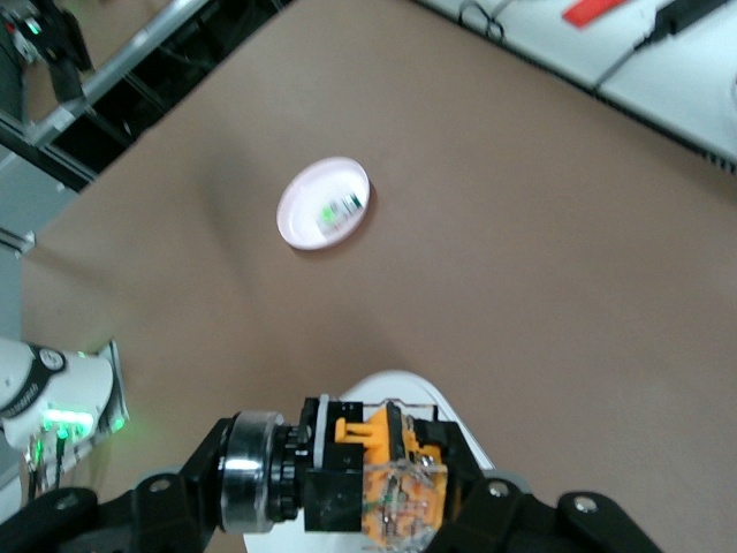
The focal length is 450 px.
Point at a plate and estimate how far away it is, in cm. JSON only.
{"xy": [324, 204], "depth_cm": 79.1}
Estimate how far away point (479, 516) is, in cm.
10.0
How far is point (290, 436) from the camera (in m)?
0.137
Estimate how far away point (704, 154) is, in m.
0.560
